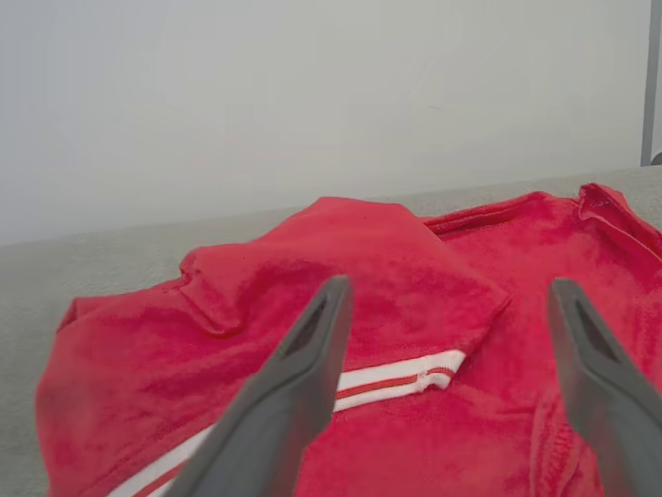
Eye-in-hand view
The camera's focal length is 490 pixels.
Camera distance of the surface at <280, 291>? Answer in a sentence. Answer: Its depth is about 9.3 in.
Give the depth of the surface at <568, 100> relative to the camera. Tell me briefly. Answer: Depth: 20.6 in.
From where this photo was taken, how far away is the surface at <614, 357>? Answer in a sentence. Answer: It's roughly 3.1 in from the lens.
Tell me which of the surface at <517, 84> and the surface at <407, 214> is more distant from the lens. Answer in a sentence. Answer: It's the surface at <517, 84>.
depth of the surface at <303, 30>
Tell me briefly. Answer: Close to 21.9 in.
